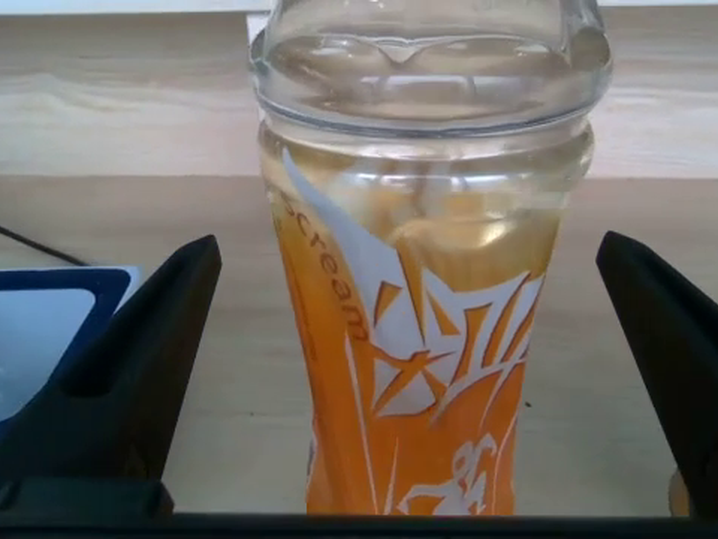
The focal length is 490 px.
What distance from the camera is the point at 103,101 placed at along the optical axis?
0.433 meters

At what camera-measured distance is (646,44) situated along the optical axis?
1.173 feet

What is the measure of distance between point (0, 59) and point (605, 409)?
523 millimetres

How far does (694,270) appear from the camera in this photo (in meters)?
0.296

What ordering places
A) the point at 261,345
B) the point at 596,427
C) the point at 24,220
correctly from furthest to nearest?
the point at 24,220 → the point at 261,345 → the point at 596,427

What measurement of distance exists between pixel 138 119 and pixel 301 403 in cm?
33.3

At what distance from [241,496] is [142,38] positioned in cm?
36.6

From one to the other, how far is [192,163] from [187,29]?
0.116 metres

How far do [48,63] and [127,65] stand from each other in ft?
0.234

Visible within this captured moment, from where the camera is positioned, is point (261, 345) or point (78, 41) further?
point (78, 41)

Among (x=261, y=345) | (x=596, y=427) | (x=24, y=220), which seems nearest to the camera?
(x=596, y=427)

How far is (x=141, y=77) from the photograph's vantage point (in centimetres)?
41.6

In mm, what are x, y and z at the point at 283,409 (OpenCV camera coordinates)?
(-35, 65, 227)

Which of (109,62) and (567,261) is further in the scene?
(109,62)

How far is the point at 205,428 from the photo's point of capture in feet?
0.726

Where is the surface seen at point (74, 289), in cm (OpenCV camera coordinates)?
(-12.2, 0.9, 21.2)

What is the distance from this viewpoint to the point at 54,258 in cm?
33.8

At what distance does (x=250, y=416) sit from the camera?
0.224m

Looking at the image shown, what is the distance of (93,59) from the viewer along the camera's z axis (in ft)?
1.353

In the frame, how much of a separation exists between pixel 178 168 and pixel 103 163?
0.243 ft

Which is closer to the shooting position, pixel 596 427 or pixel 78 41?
pixel 596 427

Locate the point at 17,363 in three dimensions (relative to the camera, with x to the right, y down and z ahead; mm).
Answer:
(-132, 36, 193)

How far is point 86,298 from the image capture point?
0.210 m
